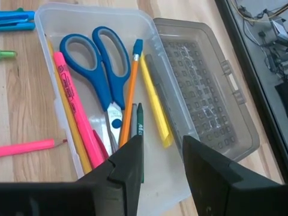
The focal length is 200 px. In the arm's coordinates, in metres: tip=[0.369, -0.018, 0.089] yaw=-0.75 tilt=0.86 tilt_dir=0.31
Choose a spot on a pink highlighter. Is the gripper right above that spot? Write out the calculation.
Pink highlighter: pixel (75, 108)
Spot straight below the gripper: (101, 160)
Gap right in the image ≈ -0.034 m
Gap up in the image ≈ 0.046 m
Image right, in the arm's axes = (cos(yaw), sin(yaw)) = (cos(-0.75), sin(-0.75)) = (0.732, -0.682)
Image up, in the arm's axes = (-sin(yaw), cos(yaw)) = (0.682, 0.732)
Move = gap right × image right + gap up × image up = -0.034 × (0.732, -0.682) + 0.046 × (0.682, 0.732) = (0.006, 0.057) m
New position = tip + move = (0.369, -0.018) + (0.006, 0.057) = (0.375, 0.039) m
Length of the move = √(0.006² + 0.057²) = 0.057 m
Lined up (within 0.02 m)? 0.057 ≥ 0.02, so no
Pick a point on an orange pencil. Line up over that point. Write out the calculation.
Orange pencil: pixel (131, 90)
Spot straight below the gripper: (101, 160)
Gap right in the image ≈ 0.023 m
Gap up in the image ≈ 0.077 m
Image right, in the arm's axes = (cos(yaw), sin(yaw)) = (cos(-0.75), sin(-0.75)) = (0.732, -0.682)
Image up, in the arm's axes = (-sin(yaw), cos(yaw)) = (0.682, 0.732)
Move = gap right × image right + gap up × image up = 0.023 × (0.732, -0.682) + 0.077 × (0.682, 0.732) = (0.069, 0.041) m
New position = tip + move = (0.369, -0.018) + (0.069, 0.041) = (0.438, 0.023) m
Length of the move = √(0.069² + 0.041²) = 0.080 m
Lined up already (within 0.02 m)? 0.080 ≥ 0.02, so no
